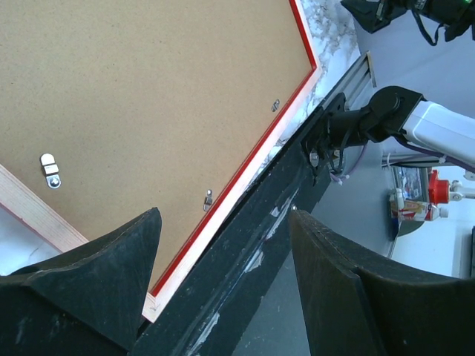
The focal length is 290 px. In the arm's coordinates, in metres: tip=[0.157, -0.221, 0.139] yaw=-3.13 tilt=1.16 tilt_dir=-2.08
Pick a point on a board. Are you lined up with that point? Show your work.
Board: at (149, 96)
Spot straight below the gripper: (119, 210)
Offset right in the picture: about 0.024 m
Offset up in the picture: about 0.095 m
Picture right, in the arm's axes = (cos(yaw), sin(yaw)) = (cos(-3.13), sin(-3.13)) = (-1.000, -0.012)
Picture up, in the arm's axes = (-sin(yaw), cos(yaw)) = (0.012, -1.000)
Move = offset right * picture right + offset up * picture up = 0.024 * (-1.000, -0.012) + 0.095 * (0.012, -1.000) = (-0.023, -0.095) m
Target = tip + move = (0.157, -0.221) + (-0.023, -0.095) = (0.134, -0.316) m
Length of the move = sqrt((-0.023)^2 + (-0.095)^2) = 0.098 m
Lined up (within 0.02 m)? 0.098 >= 0.02, so no
